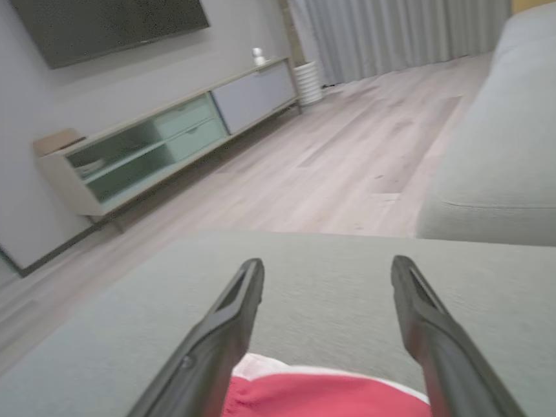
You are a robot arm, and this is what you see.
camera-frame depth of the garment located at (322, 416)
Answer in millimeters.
159 millimeters
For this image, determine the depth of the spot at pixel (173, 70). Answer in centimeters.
253.1 centimeters
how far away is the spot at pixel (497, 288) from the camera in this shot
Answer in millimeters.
233 millimeters
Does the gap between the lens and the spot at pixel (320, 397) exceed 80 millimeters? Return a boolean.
true
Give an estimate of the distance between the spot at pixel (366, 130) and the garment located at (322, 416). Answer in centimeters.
198.5 centimeters
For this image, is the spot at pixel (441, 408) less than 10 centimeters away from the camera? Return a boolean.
true
